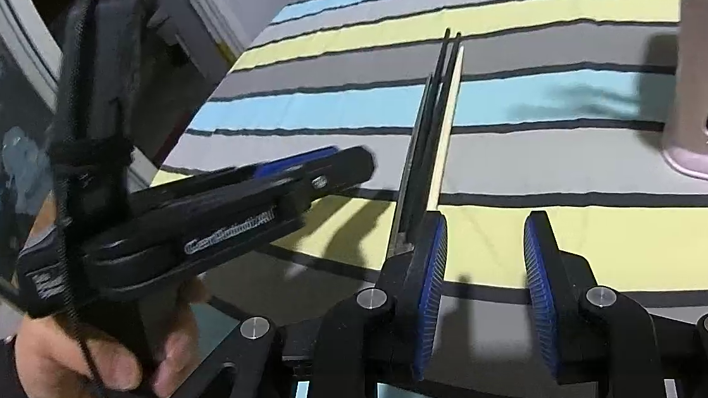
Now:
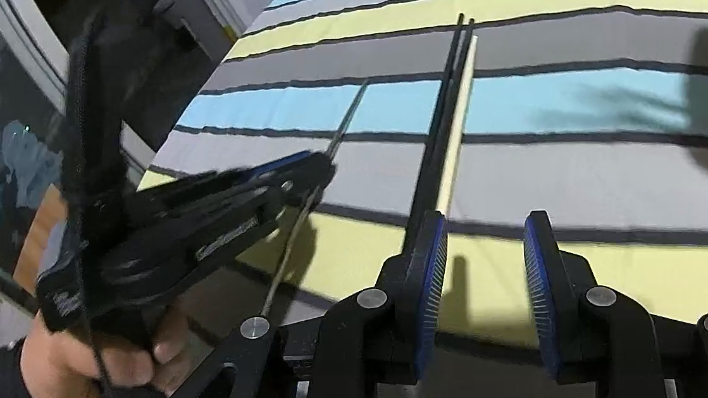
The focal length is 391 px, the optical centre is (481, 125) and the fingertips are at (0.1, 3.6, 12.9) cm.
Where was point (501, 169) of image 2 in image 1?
[483, 152]
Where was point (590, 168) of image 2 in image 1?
[556, 148]
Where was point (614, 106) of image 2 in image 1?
[577, 100]
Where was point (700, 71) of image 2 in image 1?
[652, 70]
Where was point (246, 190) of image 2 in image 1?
[263, 182]
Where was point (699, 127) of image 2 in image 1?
[649, 114]
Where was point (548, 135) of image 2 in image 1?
[521, 124]
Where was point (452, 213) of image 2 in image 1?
[443, 190]
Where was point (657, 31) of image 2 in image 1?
[615, 39]
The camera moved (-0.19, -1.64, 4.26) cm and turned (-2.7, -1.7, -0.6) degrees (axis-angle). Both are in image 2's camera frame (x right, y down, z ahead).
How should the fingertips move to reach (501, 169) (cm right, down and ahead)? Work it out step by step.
Same point in image 1: (483, 152)
Lens distortion: small
Without the rotation = (483, 152) rotated by (2.7, 1.7, 0.6) degrees = (494, 134)
Shift in y = 134 - 169 = -35 px
Pixels from centre = 134 - 125 = 9 px
Depth = (focal length × move down - pixels from centre × move ahead) / shift = (391 × (-1.64) - 9 × 4.26) / (-35) = (-641.24 - 38.34) / (-35) = -679.58 / (-35) = 19.4 cm
Right of the camera = (x - centre x) × depth / focal length = (501 - 481) × 19.4 / 391 = 1.0 cm
Down from the camera = (y - centre y) × depth / focal length = (169 - 125) × 19.4 / 391 = 2.2 cm
Offset = (right, down, depth) - fingertips = (1.0, 2.2, 19.4) - (0.1, 3.6, 12.9) = (0.9, -1.4, 6.5) cm
Would the fingertips close on that exact spot? no
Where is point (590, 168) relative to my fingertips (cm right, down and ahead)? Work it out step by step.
Same point in image 1: (556, 148)
Lens distortion: small
Without the rotation = (556, 148) rotated by (2.7, 1.7, 0.6) degrees = (568, 130)
Shift in y = 130 - 168 = -38 px
Pixels from centre = 130 - 125 = 5 px
Depth = (focal length × move down - pixels from centre × move ahead) / shift = (391 × (-1.64) - 5 × 4.26) / (-38) = (-641.24 - 21.3) / (-38) = -662.54 / (-38) = 17.4 cm
Right of the camera ≈ 5.0 cm
Down from the camera ≈ 2.0 cm
Offset = (right, down, depth) - fingertips = (5.0, 2.0, 17.4) - (0.1, 3.6, 12.9) = (4.9, -1.6, 4.5) cm
Would the fingertips close on that exact spot? no
